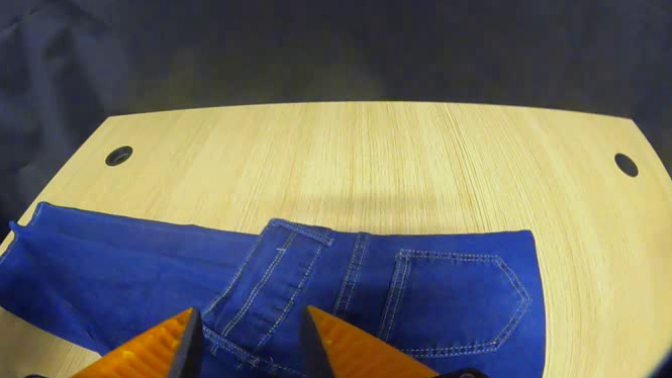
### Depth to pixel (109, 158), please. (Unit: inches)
Pixel (109, 158) sits about 18.0in away.

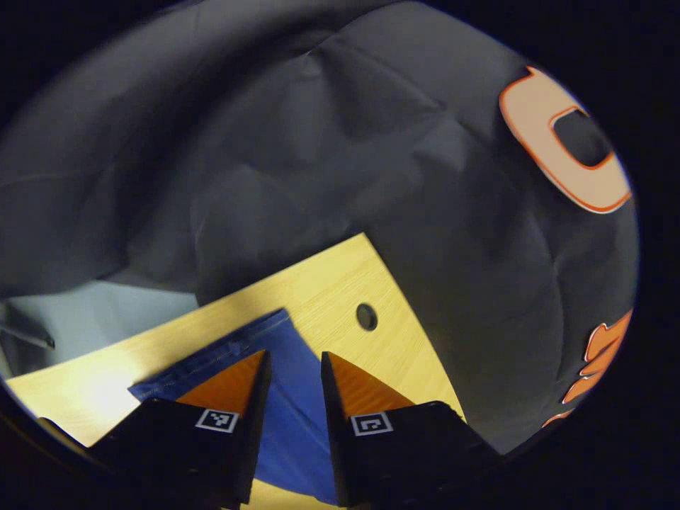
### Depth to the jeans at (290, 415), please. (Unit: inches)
The jeans at (290, 415) sits about 8.4in away.

